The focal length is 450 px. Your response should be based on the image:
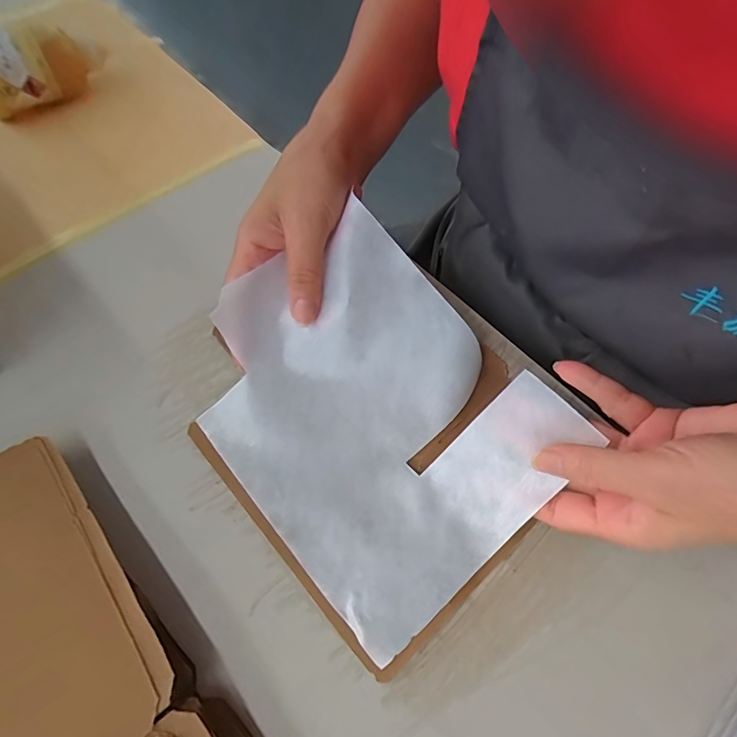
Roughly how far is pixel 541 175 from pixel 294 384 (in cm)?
19.0

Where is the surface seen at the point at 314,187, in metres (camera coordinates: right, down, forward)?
(-0.032, -0.108, 0.269)

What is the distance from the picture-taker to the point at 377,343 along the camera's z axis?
300 millimetres

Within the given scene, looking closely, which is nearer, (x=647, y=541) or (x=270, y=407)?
(x=647, y=541)

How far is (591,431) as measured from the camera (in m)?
0.25

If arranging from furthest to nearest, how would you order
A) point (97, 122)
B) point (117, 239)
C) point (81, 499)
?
point (97, 122) → point (117, 239) → point (81, 499)

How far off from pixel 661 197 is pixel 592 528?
0.16m

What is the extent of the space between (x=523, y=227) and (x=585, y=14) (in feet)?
0.31

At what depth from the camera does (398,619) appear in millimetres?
241

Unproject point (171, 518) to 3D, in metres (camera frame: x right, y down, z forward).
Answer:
(-0.118, 0.091, 0.270)

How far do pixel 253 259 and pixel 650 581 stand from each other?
0.30 metres

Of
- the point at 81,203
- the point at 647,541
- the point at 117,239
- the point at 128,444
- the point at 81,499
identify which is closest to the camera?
the point at 647,541

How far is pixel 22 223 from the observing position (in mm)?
533

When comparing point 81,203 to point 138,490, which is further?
point 81,203

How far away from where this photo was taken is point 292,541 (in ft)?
0.86

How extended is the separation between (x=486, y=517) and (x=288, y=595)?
0.398ft

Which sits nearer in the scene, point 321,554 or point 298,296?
point 321,554

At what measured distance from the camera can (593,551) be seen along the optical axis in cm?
26.0

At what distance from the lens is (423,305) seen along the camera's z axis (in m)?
0.29

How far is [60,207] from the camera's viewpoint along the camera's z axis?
1.844ft

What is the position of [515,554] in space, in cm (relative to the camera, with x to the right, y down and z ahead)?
(8.7, 11.0, 26.1)

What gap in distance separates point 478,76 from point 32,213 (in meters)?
0.54

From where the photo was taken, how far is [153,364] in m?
0.32
